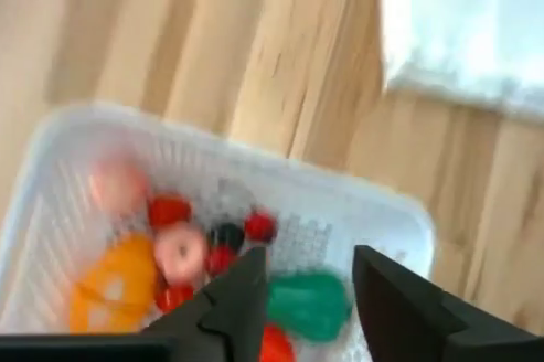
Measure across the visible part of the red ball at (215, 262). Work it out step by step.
Actual size ~ 1.9 cm
Opposite edges: (207, 271), (230, 248)
Apparent size = sqrt((230 - 207)**2 + (271 - 248)**2) = 33 px
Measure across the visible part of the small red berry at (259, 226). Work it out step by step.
Actual size ~ 2.0 cm
Opposite edges: (246, 223), (276, 231)
Apparent size = sqrt((276 - 246)**2 + (231 - 223)**2) = 31 px
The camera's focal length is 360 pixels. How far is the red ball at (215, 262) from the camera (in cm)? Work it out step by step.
Distance = focal length * actual size / apparent size = 360 * 1.9 / 33 = 20.7 cm
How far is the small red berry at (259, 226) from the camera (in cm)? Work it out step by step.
Distance = focal length * actual size / apparent size = 360 * 2.0 / 31 = 23.2 cm
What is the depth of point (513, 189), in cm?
30.7
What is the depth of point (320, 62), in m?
0.26
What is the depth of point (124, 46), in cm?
23.0
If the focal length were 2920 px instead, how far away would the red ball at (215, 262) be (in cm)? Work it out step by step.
Distance = focal length * actual size / apparent size = 2920 * 1.9 / 33 = 168.1 cm
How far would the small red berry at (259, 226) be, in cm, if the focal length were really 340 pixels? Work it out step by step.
Distance = focal length * actual size / apparent size = 340 * 2.0 / 31 = 21.9 cm
